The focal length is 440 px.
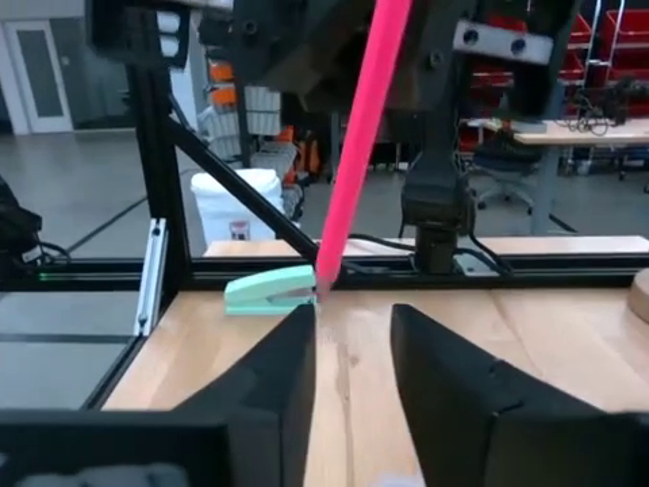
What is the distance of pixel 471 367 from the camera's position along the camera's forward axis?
7.2cm

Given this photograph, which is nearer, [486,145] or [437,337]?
[437,337]

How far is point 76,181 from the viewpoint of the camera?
164.23 inches

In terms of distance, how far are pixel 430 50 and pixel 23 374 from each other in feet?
6.65

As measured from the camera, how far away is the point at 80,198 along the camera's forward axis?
368.8 centimetres

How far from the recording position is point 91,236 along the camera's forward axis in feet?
9.49

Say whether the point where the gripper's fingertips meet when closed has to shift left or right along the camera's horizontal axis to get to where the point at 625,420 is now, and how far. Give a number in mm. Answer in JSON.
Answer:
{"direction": "right", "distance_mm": 19}

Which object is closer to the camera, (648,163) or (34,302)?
(34,302)

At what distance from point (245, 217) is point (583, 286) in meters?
1.69

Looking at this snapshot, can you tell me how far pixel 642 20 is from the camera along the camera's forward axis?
3.87m

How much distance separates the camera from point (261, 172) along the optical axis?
218.2 centimetres

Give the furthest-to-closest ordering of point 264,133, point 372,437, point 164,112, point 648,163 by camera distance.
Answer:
point 648,163 > point 264,133 > point 164,112 > point 372,437

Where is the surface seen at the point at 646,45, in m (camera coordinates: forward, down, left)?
(3.860, -1.718, -2.791)

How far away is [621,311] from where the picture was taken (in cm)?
53.3

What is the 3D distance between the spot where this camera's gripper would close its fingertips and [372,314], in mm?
438

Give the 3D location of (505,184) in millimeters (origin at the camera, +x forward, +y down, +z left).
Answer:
(3502, -465, -1424)

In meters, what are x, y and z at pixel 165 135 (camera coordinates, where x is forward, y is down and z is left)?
(0.519, -0.129, 0.192)

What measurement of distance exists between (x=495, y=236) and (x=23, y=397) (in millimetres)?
2689

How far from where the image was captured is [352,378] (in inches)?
16.91

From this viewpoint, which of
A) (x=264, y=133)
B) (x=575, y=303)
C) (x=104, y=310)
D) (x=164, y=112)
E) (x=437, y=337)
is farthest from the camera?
(x=264, y=133)

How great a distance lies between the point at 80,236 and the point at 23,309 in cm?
88.9

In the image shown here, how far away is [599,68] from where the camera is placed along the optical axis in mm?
3961

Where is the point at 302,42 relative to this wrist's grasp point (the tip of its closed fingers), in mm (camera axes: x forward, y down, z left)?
(16, -77, 14)

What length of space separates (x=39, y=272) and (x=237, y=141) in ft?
6.53

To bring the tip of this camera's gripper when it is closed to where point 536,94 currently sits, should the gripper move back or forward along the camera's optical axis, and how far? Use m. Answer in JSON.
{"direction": "forward", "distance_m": 0.077}

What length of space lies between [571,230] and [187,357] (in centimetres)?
296.7
